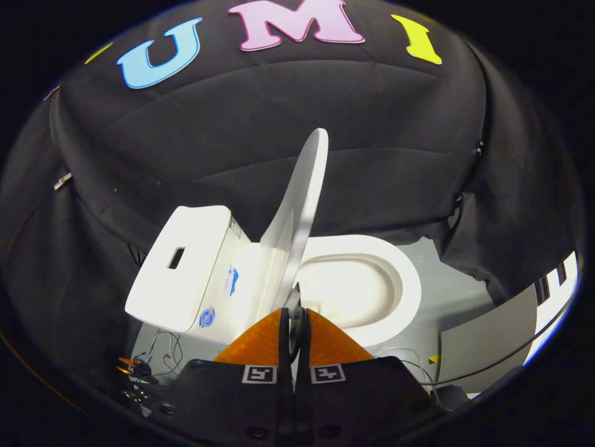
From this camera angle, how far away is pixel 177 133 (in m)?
0.51

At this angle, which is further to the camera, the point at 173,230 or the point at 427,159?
the point at 427,159

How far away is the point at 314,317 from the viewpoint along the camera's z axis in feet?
0.40

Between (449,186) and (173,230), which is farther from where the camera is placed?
(449,186)

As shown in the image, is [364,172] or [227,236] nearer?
[227,236]

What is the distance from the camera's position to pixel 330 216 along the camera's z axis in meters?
0.86

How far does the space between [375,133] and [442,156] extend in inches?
13.24

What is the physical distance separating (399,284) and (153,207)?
0.97m

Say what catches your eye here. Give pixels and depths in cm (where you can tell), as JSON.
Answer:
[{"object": "lid", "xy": [298, 211]}, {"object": "seat", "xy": [388, 273], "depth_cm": 53.6}, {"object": "white toilet", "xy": [289, 279]}]

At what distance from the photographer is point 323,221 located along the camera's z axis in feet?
2.87

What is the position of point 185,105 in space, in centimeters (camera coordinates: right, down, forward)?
(-33.3, -41.3, 44.0)

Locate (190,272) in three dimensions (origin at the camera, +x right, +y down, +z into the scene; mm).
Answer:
(-222, 115, 369)

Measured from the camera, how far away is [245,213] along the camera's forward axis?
802 mm

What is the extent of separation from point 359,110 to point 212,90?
440mm

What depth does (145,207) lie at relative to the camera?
2.345 feet

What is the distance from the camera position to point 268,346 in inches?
3.42

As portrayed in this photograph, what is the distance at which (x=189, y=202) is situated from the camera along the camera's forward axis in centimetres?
72.8

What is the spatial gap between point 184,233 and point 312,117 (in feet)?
1.69
